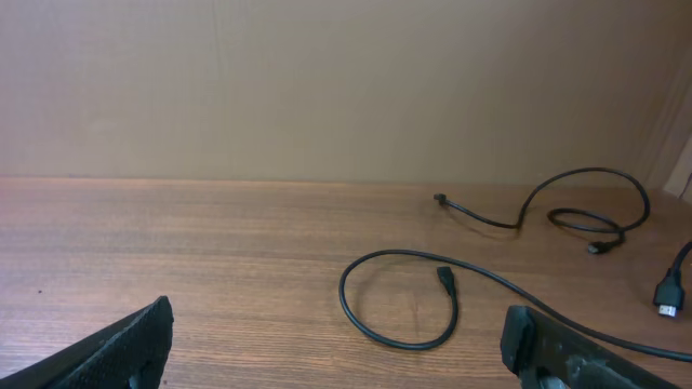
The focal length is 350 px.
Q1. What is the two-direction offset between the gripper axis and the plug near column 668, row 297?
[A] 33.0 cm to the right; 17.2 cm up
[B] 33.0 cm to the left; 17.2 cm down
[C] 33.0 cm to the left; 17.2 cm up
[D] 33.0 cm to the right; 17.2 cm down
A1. D

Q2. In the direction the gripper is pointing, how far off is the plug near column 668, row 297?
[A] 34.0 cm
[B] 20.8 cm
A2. B

